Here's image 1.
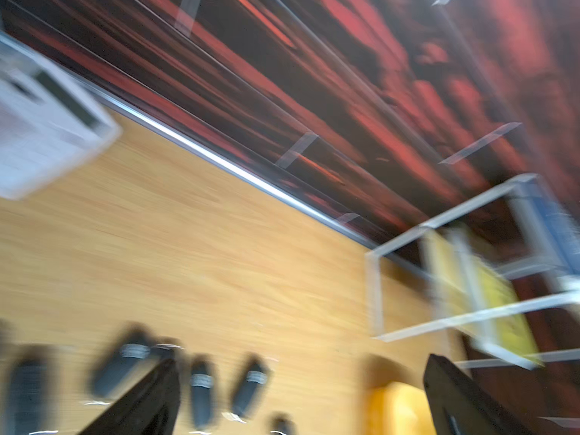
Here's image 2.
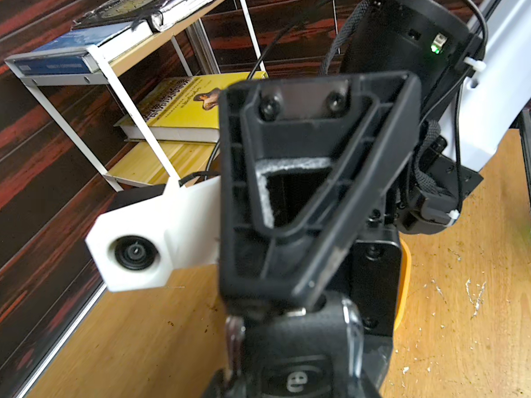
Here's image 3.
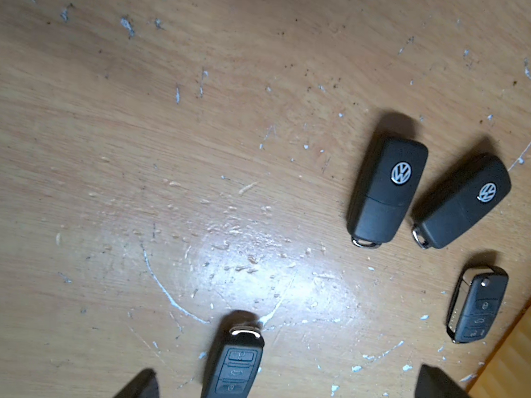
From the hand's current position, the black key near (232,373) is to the left.
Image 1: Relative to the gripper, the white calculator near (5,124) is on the left.
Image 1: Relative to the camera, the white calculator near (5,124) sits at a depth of 29 cm.
